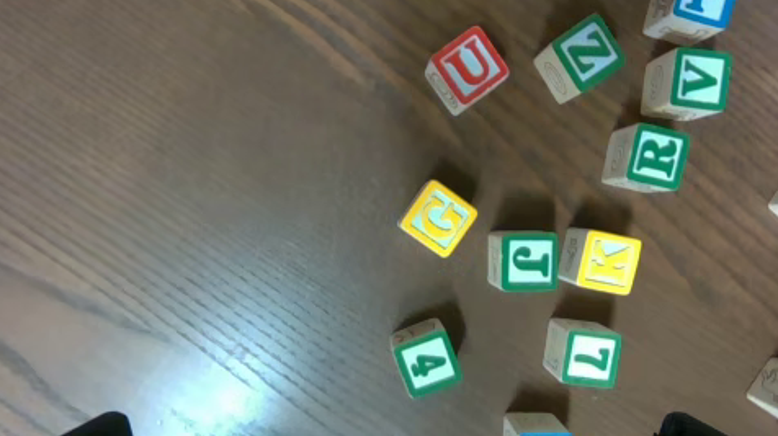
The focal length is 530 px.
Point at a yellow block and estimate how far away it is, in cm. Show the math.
Pixel: (608, 257)
Edges: (602, 291), (615, 235)
Span in the image = √((615 - 602)² + (291 - 235)²) = 57 px
True span ≈ 3.0 cm
Distance = focal length · true span / span in the image = 530 · 3.0 / 57 = 27.9 cm
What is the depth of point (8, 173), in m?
0.29
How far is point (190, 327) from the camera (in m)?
0.30
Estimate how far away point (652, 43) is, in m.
0.30
